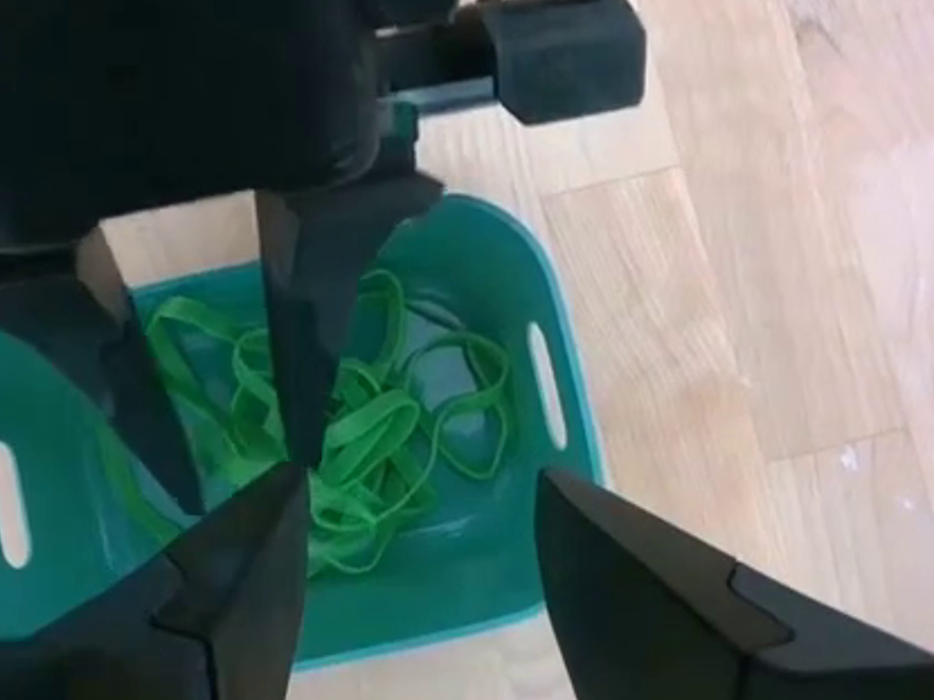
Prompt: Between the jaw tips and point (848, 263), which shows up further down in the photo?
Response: the jaw tips

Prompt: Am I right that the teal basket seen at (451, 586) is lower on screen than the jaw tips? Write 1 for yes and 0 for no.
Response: 1

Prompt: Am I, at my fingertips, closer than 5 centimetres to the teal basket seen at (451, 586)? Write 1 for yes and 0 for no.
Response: 0

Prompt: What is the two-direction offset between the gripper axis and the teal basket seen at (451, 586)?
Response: right 1.3 centimetres, down 6.9 centimetres

